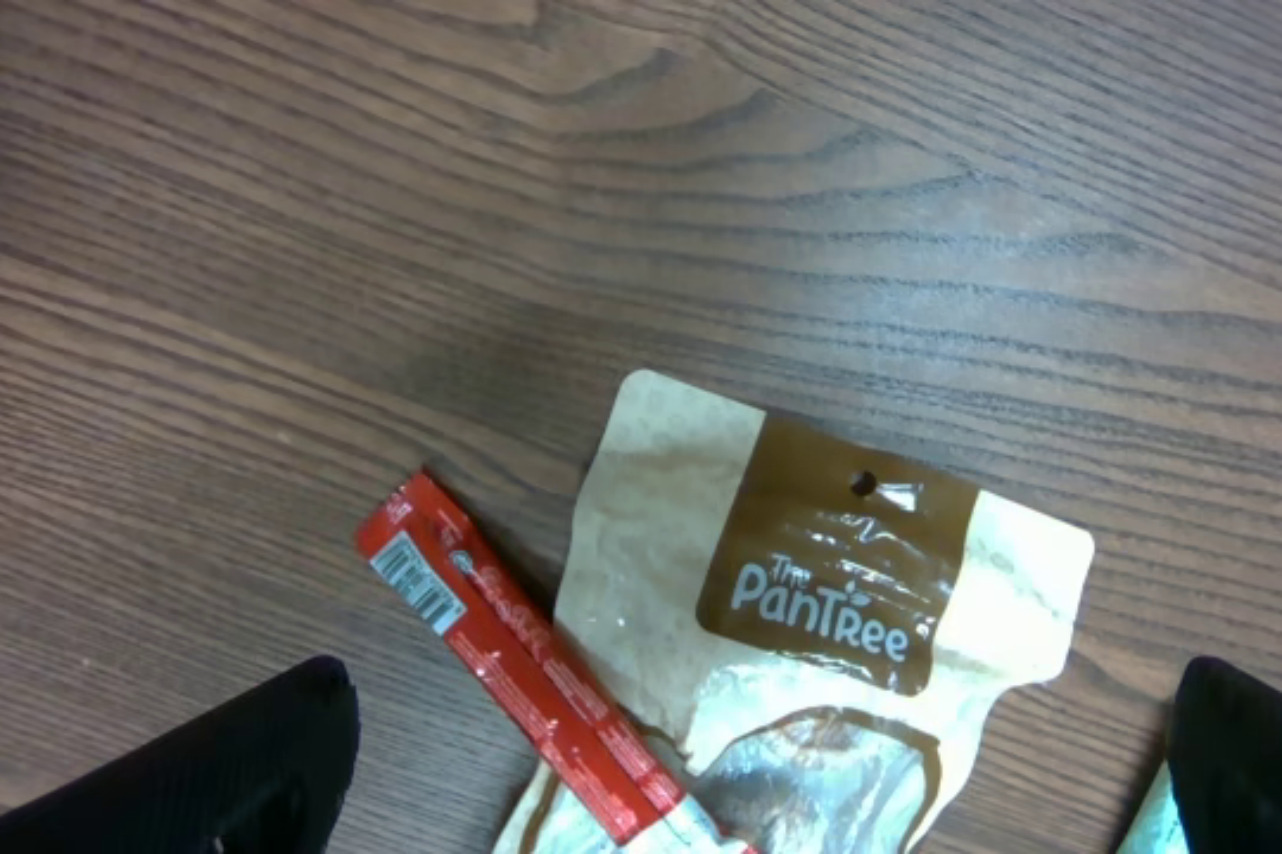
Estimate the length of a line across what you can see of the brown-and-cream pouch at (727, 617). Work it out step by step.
True size ~ 13.6 cm
Opposite edges: (569, 561), (989, 710)
Size in pixels = sqrt((989 - 569)**2 + (710 - 561)**2) = 446 px
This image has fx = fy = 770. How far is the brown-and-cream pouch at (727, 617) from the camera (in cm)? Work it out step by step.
Depth = focal length * true size / size in pixels = 770 * 13.6 / 446 = 23.5 cm
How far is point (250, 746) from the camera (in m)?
0.077
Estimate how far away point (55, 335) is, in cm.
22.6
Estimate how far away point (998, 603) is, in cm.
22.9
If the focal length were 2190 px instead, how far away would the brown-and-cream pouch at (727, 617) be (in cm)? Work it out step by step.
Depth = focal length * true size / size in pixels = 2190 * 13.6 / 446 = 66.8 cm
